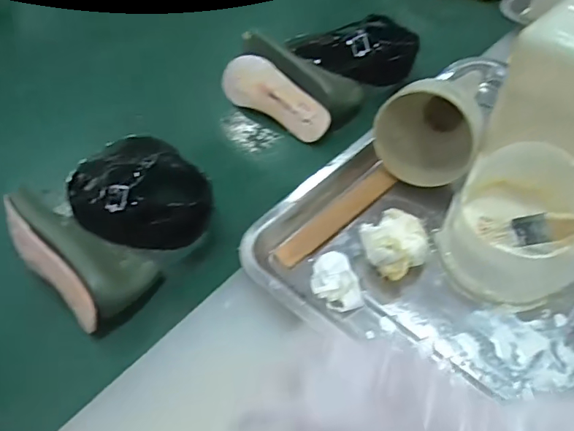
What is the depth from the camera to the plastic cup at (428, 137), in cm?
45.7
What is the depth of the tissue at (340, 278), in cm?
39.4
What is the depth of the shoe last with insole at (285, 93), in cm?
61.4
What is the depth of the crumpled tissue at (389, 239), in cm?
40.7
